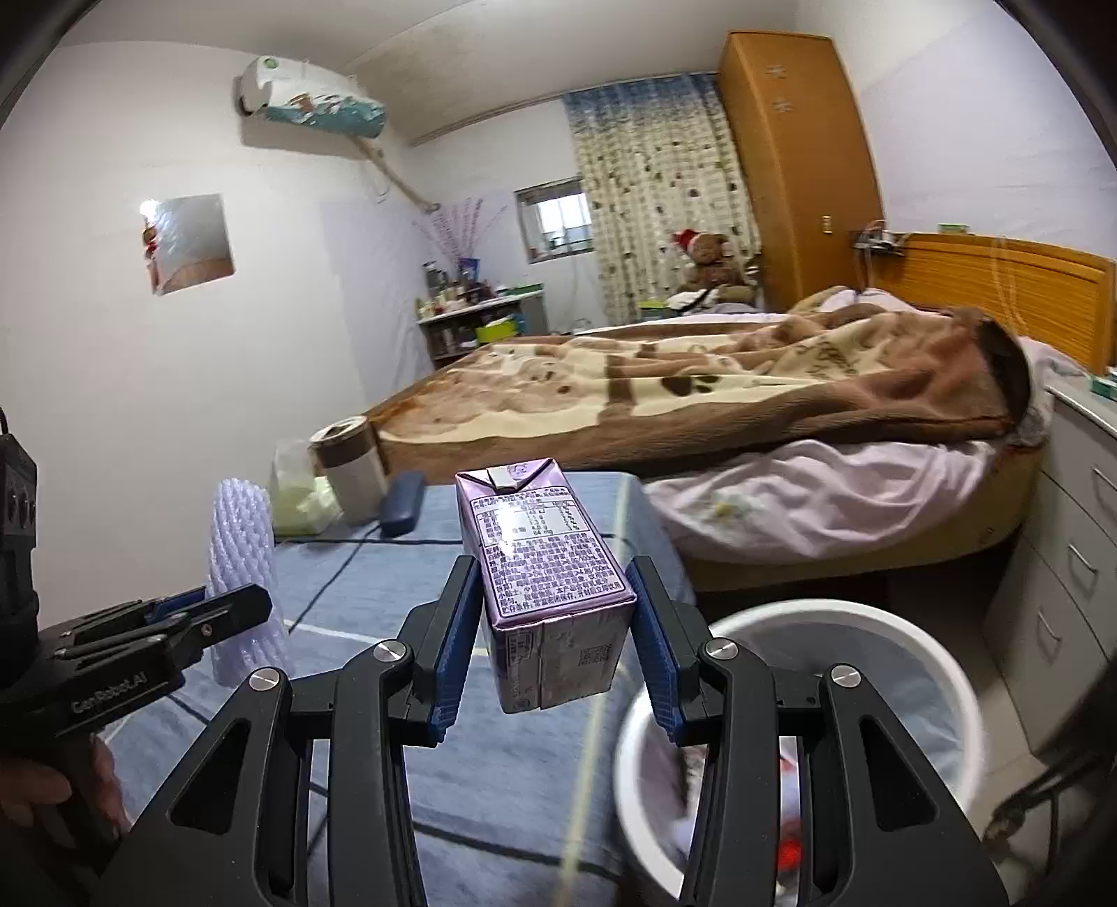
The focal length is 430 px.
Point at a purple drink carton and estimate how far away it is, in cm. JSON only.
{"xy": [560, 599], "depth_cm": 9.6}
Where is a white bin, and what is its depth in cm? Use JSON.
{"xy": [808, 634], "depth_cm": 25.8}
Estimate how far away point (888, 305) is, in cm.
104.0
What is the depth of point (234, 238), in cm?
119.7
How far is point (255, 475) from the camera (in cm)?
137.0
